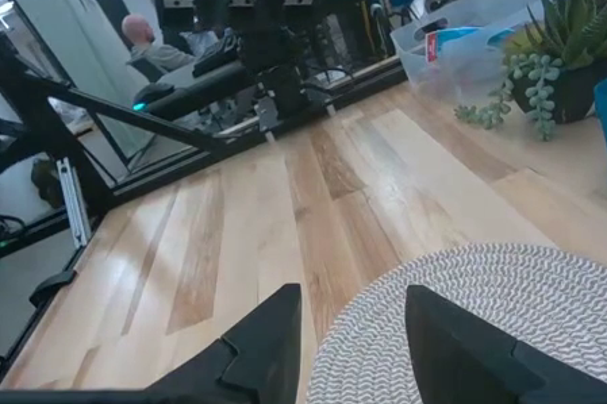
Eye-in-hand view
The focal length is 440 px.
the round woven disc forward offset from the gripper tips along the gripper's axis: 125 mm
the round woven disc lateral offset from jaws: right: 123 mm
